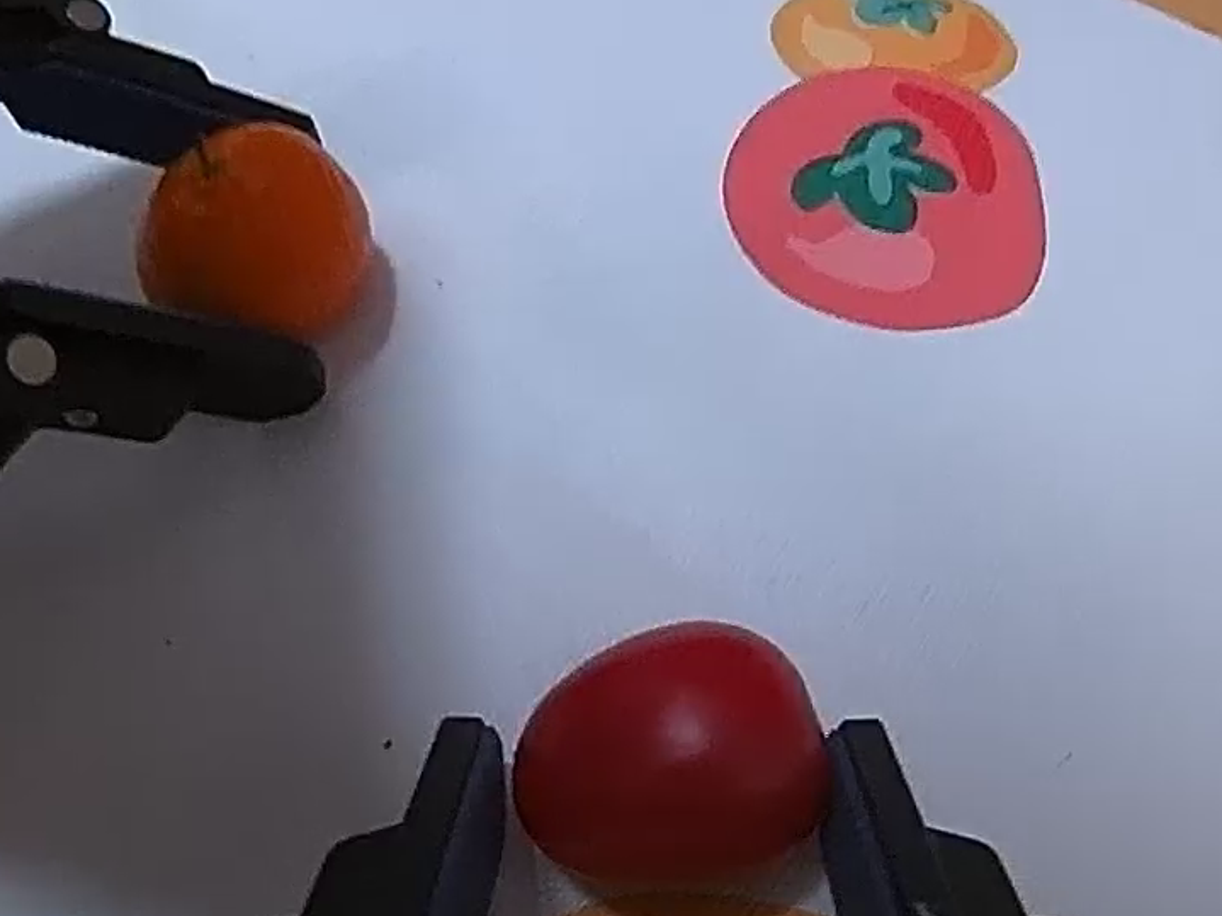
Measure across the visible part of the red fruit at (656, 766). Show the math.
Real size ≈ 3.5 cm
Edge pixels: (515, 766), (826, 766)
Apparent size = 826 − 515 = 311 px
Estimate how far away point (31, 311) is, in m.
0.11
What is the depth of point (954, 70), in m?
0.19
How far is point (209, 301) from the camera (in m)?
0.14
